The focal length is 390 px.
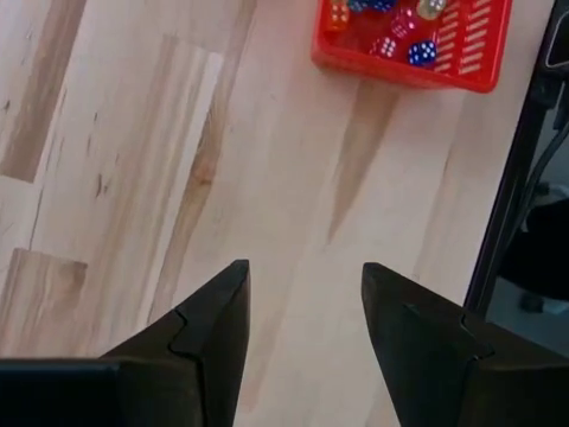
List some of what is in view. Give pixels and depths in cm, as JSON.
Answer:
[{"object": "basket", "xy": [409, 43], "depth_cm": 27.2}]

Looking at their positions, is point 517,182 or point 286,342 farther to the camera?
point 517,182

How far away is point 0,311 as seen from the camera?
8.96 inches

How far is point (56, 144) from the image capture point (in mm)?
229

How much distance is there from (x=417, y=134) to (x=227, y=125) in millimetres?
140

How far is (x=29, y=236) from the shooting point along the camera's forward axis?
229 millimetres

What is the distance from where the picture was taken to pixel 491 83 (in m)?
0.229

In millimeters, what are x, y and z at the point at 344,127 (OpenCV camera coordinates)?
(42, -60, 272)

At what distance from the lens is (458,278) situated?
30.1cm

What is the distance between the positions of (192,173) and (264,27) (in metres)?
0.108

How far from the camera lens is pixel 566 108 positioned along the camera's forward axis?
0.283 m

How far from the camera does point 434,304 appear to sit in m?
0.078

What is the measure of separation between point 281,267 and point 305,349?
6.3cm

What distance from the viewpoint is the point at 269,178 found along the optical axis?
26.2 centimetres

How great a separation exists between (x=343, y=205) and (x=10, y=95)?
222 mm

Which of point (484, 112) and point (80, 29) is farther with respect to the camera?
point (484, 112)

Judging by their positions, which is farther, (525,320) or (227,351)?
(525,320)

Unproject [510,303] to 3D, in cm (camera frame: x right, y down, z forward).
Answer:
(74.5, 29.6, 128.3)
